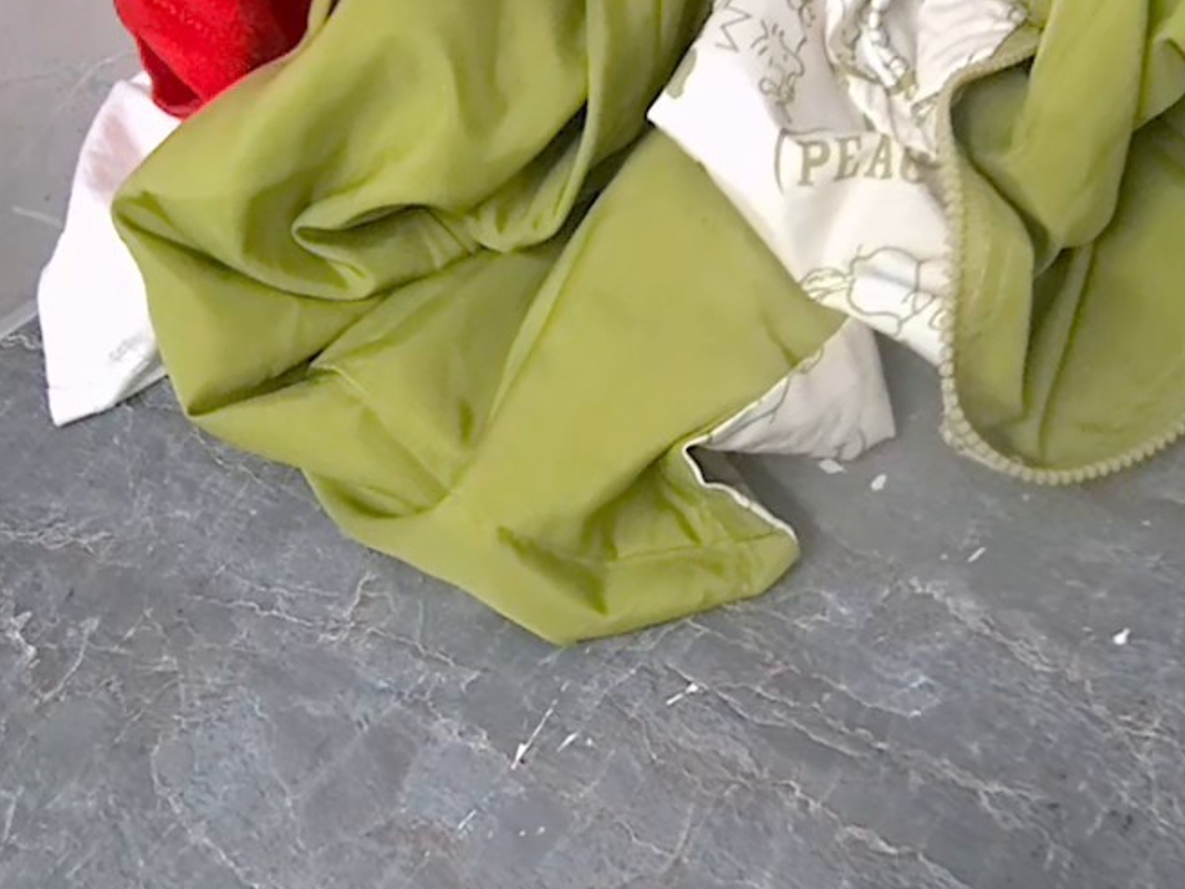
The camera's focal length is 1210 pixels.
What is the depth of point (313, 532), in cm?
36.4
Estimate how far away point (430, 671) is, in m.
0.327
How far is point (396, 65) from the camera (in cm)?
32.5
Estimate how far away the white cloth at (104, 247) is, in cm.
41.2
